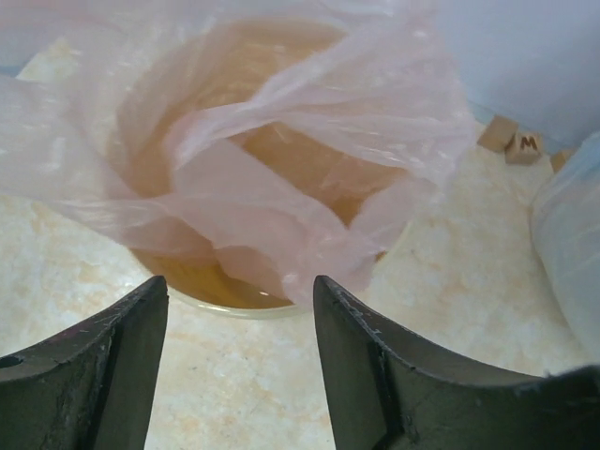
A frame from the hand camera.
[INFO] the bag at (591,202) forward distance from tips along the approach axis (cm): 15.7
[INFO] side offset from the fingertips to the bag at (591,202) (cm): right 29.6
